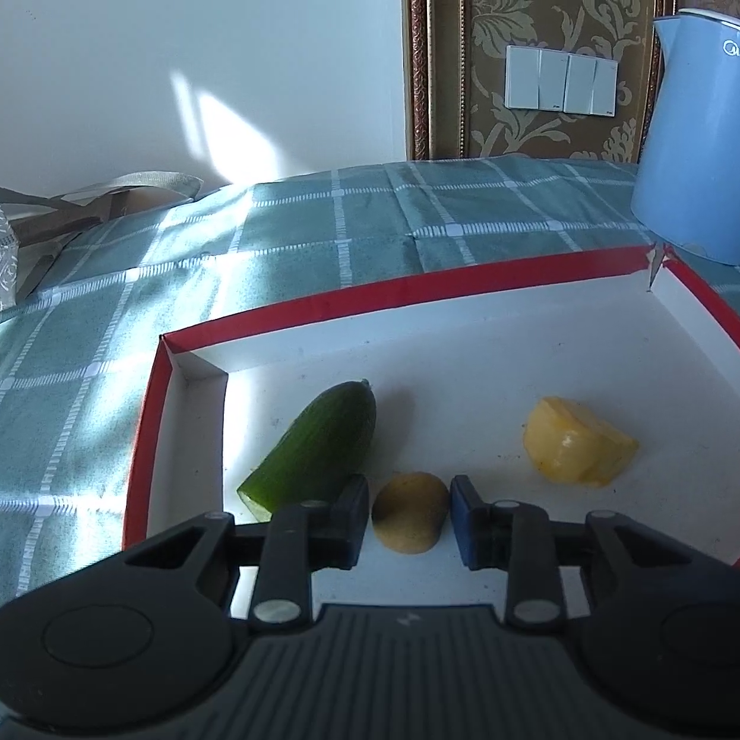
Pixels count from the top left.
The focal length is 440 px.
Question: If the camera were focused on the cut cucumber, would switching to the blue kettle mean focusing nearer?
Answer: no

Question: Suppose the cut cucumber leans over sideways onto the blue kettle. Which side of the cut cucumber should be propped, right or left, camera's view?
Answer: right

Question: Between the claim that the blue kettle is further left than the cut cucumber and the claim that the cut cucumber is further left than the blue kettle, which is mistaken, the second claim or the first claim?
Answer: the first claim

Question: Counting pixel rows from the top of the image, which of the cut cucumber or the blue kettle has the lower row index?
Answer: the blue kettle

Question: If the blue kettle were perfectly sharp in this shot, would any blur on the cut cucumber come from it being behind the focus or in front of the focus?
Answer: in front of the focus

